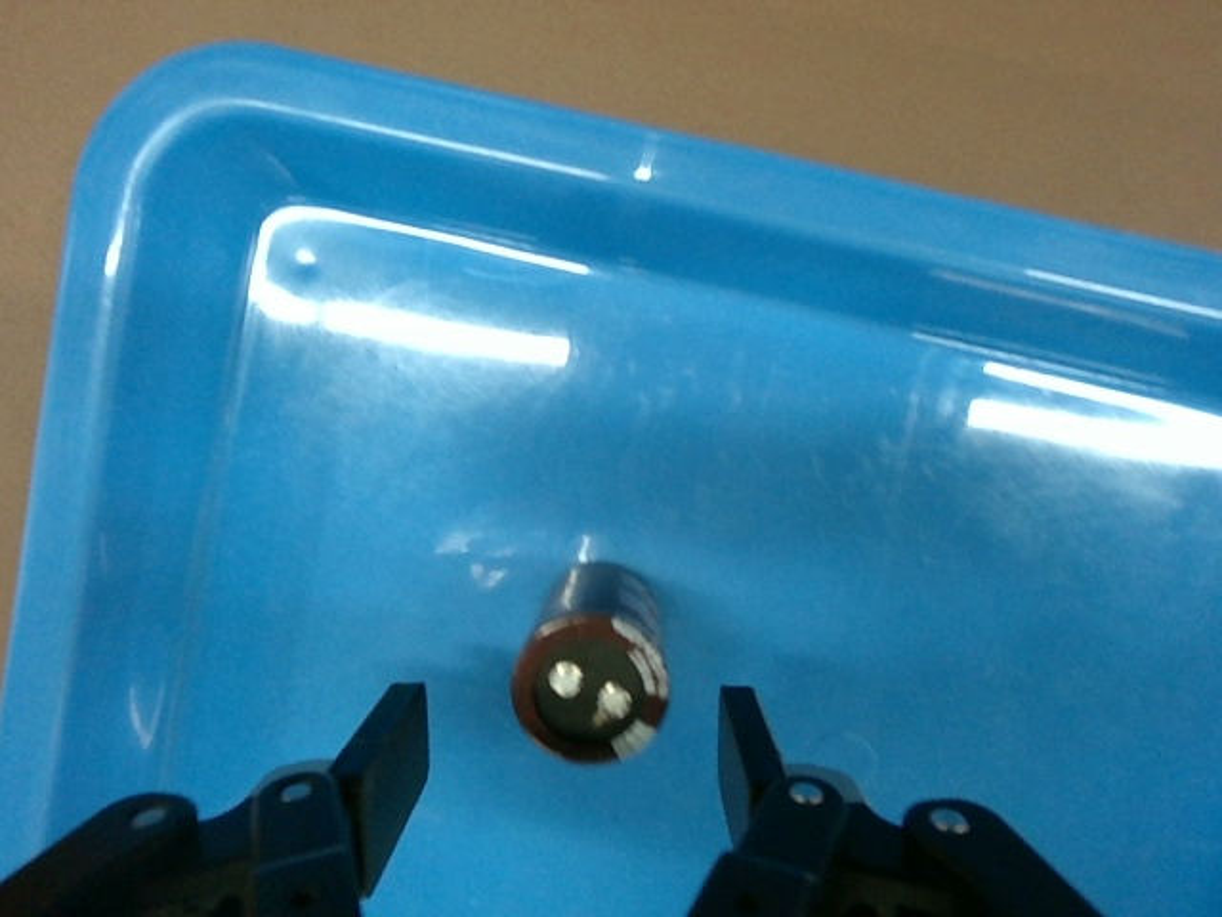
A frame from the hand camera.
Query: depth of the capacitor
Use a full sentence.
Result: The distance between the camera and the capacitor comes out to 14 centimetres.
Query: Could you tell me the width of the capacitor? Tell me briefly.
Result: The capacitor has a width of 3 centimetres.
